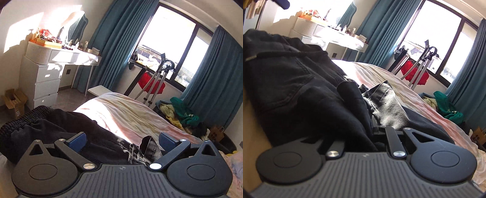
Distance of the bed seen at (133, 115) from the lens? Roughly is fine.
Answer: 64 cm
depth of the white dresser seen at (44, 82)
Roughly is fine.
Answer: 90 cm
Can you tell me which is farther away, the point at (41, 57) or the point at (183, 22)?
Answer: The point at (183, 22)
